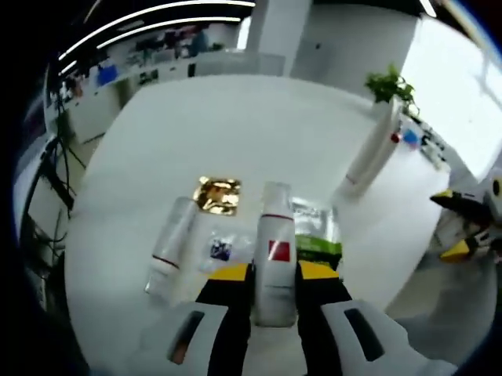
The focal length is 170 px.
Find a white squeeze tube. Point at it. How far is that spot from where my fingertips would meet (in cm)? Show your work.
Where the fingertips would meet: pixel (263, 256), depth ~ 12.4 cm
White squeeze tube: pixel (276, 244), depth ~ 10.9 cm
Ahead = object depth - fingertip depth = 10.9 - 12.4 = -1.5 cm
Right of the fingertips ~ 0.9 cm
Down from the fingertips ~ -1.5 cm
Distance = sqrt(ahead**2 + right**2 + down**2) = sqrt((-1.5)**2 + 0.9**2 + (-1.5)**2) = 2.3 cm
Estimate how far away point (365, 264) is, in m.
0.190
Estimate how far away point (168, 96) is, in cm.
47.7
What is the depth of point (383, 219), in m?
0.251
